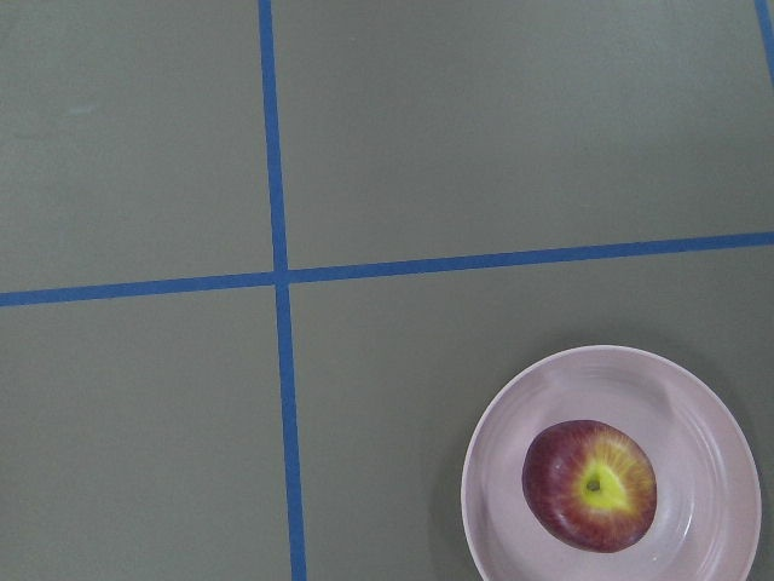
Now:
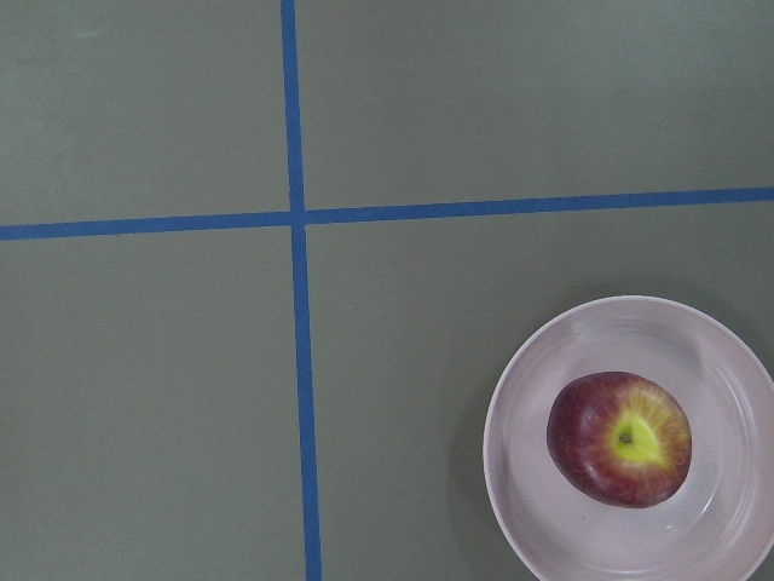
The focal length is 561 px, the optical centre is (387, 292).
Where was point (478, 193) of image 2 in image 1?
[452, 248]
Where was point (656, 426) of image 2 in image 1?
[621, 474]
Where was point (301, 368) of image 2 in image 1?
[287, 422]
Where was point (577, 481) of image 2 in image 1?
[549, 527]
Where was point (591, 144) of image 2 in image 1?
[558, 199]
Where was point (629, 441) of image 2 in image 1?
[596, 488]
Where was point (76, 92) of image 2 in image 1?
[71, 164]
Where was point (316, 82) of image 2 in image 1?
[297, 149]
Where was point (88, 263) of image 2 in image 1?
[84, 326]
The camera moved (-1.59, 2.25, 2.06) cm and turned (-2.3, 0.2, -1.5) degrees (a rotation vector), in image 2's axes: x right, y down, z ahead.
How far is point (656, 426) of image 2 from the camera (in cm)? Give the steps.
In image 1: (621, 474)
Lens distortion: small
Corrected for the turn = (621, 474) rotated by (2.3, -0.2, 1.5) degrees = (611, 455)
Shift in x = 611 - 656 = -45 px
Pixels from centre = 611 - 387 = 224 px
Depth = (focal length * move right - pixels from centre * move ahead) / shift = (561 * (-1.59) - 224 * 2.06) / (-45) = (-891.99 - 461.44) / (-45) = -1353.43 / (-45) = 30.1 cm
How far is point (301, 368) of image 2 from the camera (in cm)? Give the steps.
In image 1: (287, 422)
Lens distortion: small
Corrected for the turn = (287, 422) rotated by (2.3, -0.2, 1.5) degrees = (283, 396)
Shift in y = 396 - 368 = 28 px
Pixels from centre = 396 - 292 = 104 px
Depth = (focal length * move down - pixels from centre * move ahead) / shift = (561 * 2.25 - 104 * 2.06) / 28 = (1262.25 - 214.24) / 28 = 1048.01 / 28 = 37.4 cm
